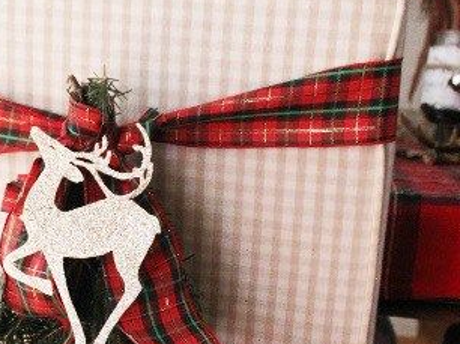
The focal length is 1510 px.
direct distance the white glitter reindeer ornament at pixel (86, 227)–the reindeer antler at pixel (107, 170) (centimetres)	5
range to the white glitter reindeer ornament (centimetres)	124
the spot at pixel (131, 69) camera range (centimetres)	130
